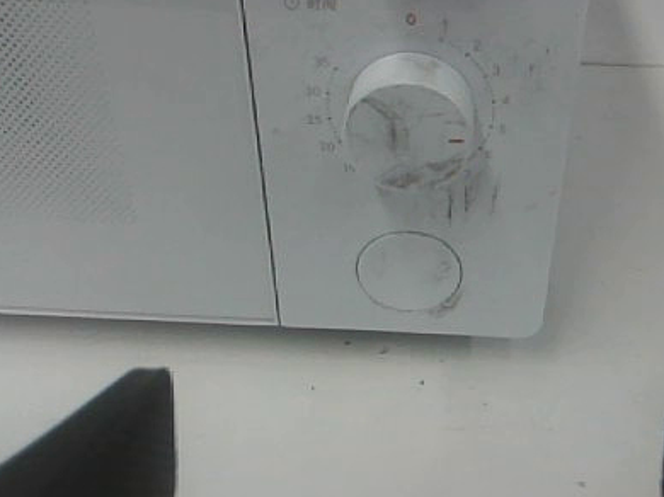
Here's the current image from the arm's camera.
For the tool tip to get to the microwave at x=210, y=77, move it 59 millimetres left, 19 millimetres up and 144 millimetres forward.
